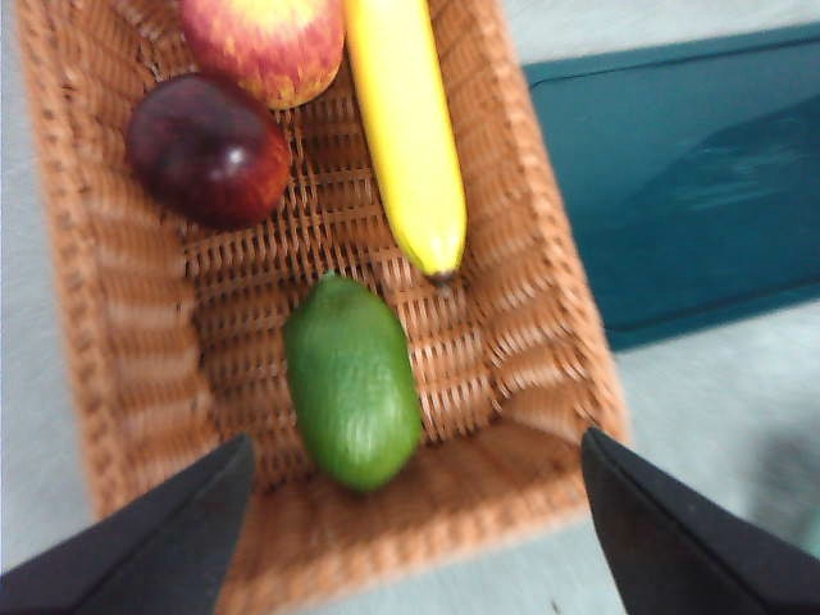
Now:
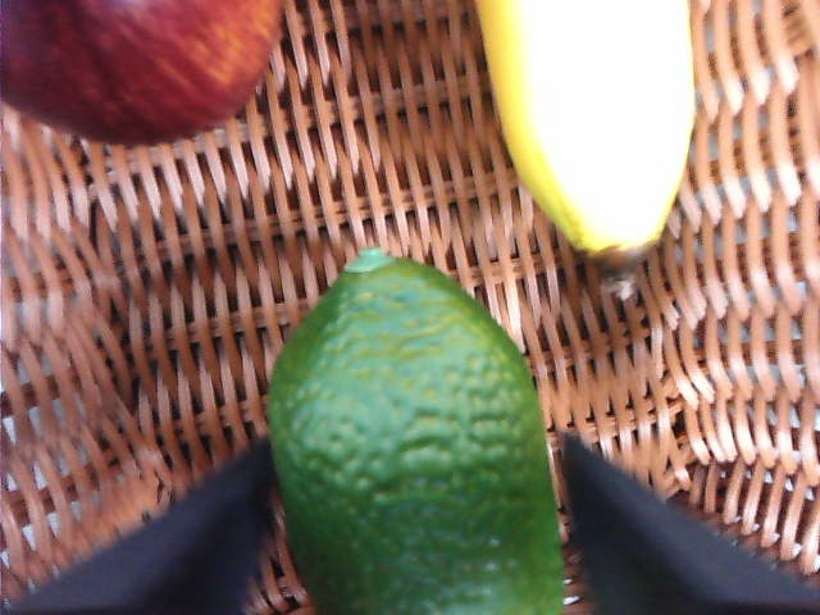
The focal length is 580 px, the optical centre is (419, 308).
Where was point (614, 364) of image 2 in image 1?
[455, 347]
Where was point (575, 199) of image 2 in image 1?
[421, 252]
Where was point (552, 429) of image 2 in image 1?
[426, 383]
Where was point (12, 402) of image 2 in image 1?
[153, 349]
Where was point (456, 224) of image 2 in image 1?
[371, 274]
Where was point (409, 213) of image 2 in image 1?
[346, 268]
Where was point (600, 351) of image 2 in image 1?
[448, 339]
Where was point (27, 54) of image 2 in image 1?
[198, 190]
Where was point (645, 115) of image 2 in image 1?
[445, 218]
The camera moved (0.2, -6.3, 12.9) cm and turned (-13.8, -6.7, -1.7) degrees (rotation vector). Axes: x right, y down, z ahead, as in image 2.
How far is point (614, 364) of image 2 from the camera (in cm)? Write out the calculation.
Match in image 1: (455, 347)
Lens distortion: small
With the camera's turn undone = (455, 347) rotated by (13.8, 6.7, 1.7) degrees = (526, 208)
Shift in y = 208 − 364 = -156 px
Pixels from centre = 208 − 308 = -100 px
Depth = (focal length × move down − pixels from centre × move ahead) / shift = (580 × (-6.3) − (-100) × 12.9) / (-156) = (-3654 − (-1290)) / (-156) = -2364 / (-156) = 15.2 cm
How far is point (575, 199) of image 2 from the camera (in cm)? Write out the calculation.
Match in image 1: (421, 252)
Lens distortion: small
With the camera's turn undone = (421, 252) rotated by (13.8, 6.7, 1.7) degrees = (495, 105)
Shift in y = 105 − 199 = -94 px
Pixels from centre = 105 − 308 = -203 px
Depth = (focal length × move down − pixels from centre × move ahead) / shift = (580 × (-6.3) − (-203) × 12.9) / (-94) = (-3654 − (-2618.7)) / (-94) = -1035.3 / (-94) = 11.0 cm
